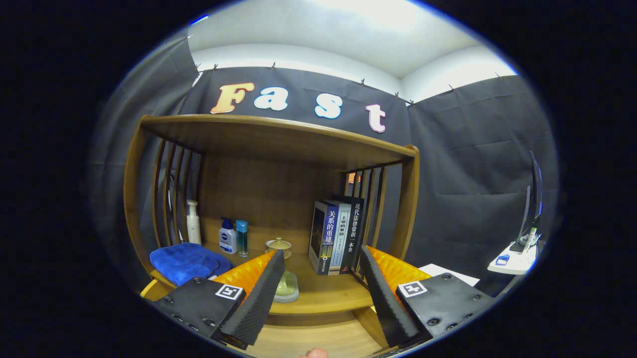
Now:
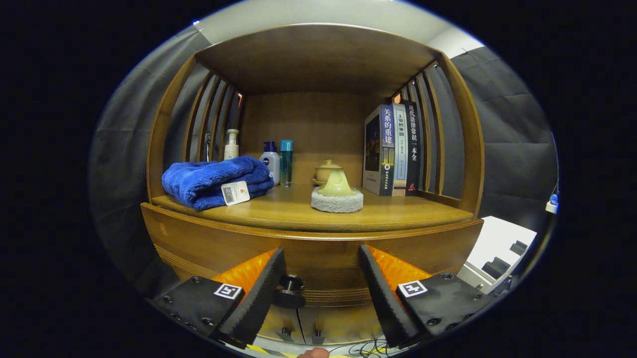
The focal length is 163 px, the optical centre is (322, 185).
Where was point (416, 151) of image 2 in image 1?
[352, 244]
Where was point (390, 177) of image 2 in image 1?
[327, 264]
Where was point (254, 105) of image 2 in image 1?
[212, 165]
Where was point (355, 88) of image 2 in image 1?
[311, 164]
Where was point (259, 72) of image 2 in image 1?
[217, 145]
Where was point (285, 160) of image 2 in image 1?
[241, 237]
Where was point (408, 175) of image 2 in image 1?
[343, 262]
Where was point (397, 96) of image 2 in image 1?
[352, 174]
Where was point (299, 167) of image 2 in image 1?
[253, 238]
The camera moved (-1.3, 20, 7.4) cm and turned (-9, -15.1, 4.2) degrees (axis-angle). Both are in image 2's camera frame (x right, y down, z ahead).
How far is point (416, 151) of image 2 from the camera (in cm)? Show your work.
In image 1: (352, 244)
Lens distortion: too large to triangulate
Estimated depth: about 32.2 cm
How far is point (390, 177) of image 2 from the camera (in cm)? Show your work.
In image 1: (327, 264)
Lens distortion: too large to triangulate
Estimated depth: about 33.4 cm
